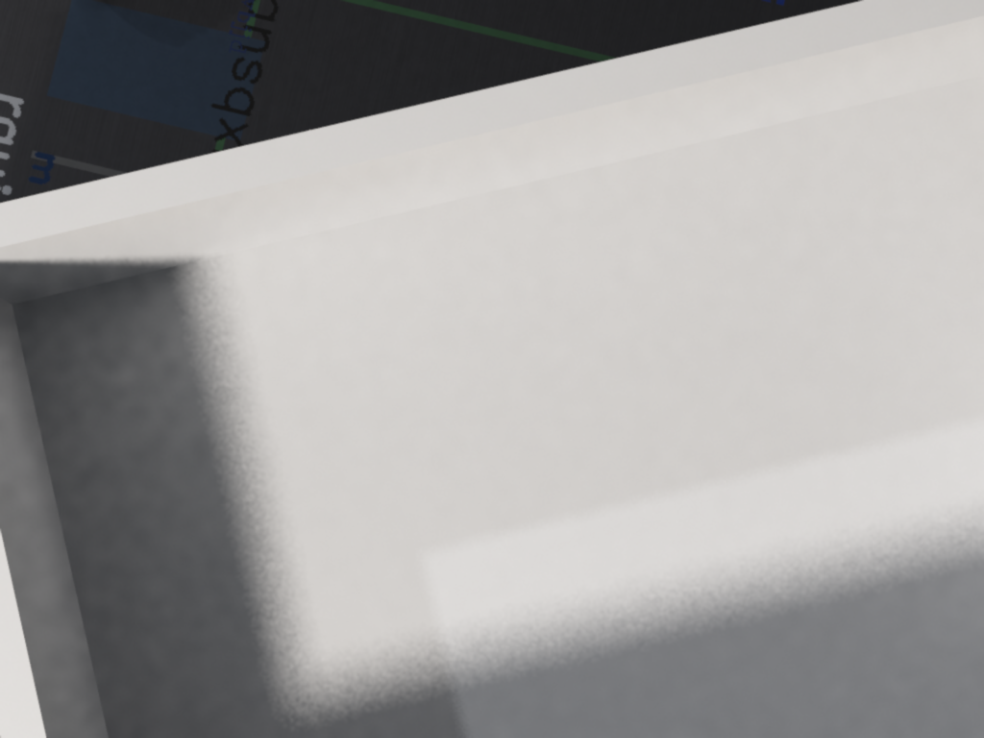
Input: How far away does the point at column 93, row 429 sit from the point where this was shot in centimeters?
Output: 50.9 cm
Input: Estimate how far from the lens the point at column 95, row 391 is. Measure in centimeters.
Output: 50.9 cm
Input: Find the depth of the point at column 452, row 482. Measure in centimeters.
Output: 50.8 cm
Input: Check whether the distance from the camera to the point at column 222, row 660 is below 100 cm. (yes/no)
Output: Yes
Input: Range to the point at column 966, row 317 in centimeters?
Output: 51.1 cm
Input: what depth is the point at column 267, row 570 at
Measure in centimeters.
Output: 50.6 cm
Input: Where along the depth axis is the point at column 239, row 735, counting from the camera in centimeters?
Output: 50.3 cm
